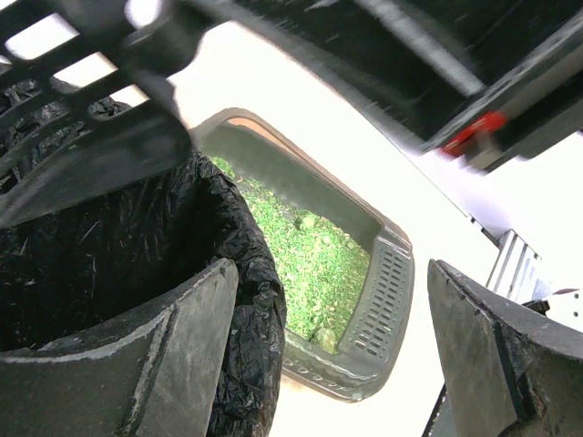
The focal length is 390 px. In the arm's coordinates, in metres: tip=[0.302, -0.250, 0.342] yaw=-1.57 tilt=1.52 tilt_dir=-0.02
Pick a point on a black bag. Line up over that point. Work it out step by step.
Black bag: at (38, 278)
Going straight down, the gripper lands at: (198, 413)
Error right in the picture ~ -0.123 m
Error up in the picture ~ 0.030 m
Picture right, in the arm's axes = (cos(yaw), sin(yaw)) = (cos(-1.57), sin(-1.57)) = (0.001, -1.000)
Picture up, in the arm's axes = (-sin(yaw), cos(yaw)) = (1.000, 0.001)
Move = error right * picture right + error up * picture up = -0.123 * (0.001, -1.000) + 0.030 * (1.000, 0.001) = (0.030, 0.123) m
New position = tip + move = (0.302, -0.250) + (0.030, 0.123) = (0.332, -0.127) m
Length of the move = sqrt(0.030**2 + 0.123**2) = 0.127 m
Lined up to begin with (within 0.02 m)? 0.127 >= 0.02, so no
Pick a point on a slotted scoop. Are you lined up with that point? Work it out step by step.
Slotted scoop: at (132, 145)
Going straight down, the gripper lands at: (198, 413)
Error right in the picture ~ -0.081 m
Error up in the picture ~ 0.038 m
Picture right, in the arm's axes = (cos(yaw), sin(yaw)) = (cos(-1.57), sin(-1.57)) = (0.001, -1.000)
Picture up, in the arm's axes = (-sin(yaw), cos(yaw)) = (1.000, 0.001)
Move = error right * picture right + error up * picture up = -0.081 * (0.001, -1.000) + 0.038 * (1.000, 0.001) = (0.038, 0.081) m
New position = tip + move = (0.302, -0.250) + (0.038, 0.081) = (0.340, -0.169) m
Length of the move = sqrt(0.038**2 + 0.081**2) = 0.089 m
Lined up (within 0.02 m)? 0.089 >= 0.02, so no
